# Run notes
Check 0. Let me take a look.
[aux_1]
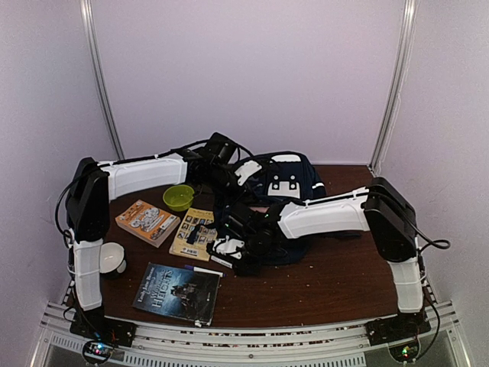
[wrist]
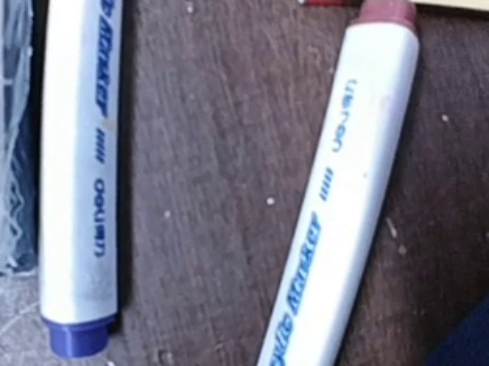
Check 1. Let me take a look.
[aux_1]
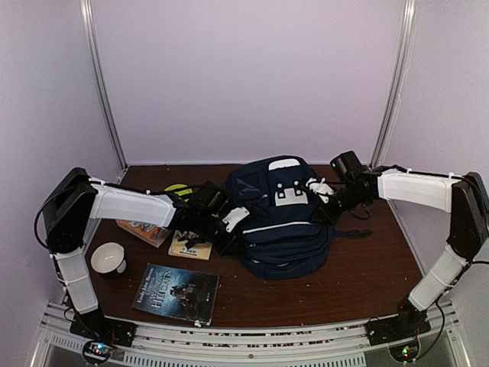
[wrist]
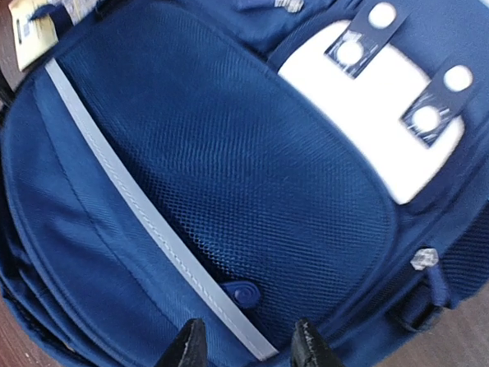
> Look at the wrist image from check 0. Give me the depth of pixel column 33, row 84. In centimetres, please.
8.4cm
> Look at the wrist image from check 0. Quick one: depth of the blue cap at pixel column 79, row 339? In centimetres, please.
7.9cm
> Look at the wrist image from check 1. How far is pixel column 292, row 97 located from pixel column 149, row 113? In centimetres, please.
7.7cm
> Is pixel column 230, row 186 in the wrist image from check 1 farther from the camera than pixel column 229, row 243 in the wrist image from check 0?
yes
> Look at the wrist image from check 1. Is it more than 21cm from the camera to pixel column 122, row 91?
no
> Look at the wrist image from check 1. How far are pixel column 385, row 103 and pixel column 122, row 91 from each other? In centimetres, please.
14.8cm
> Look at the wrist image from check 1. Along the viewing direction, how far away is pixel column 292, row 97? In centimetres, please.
14.4cm
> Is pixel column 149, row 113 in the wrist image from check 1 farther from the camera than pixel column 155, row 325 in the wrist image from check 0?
yes
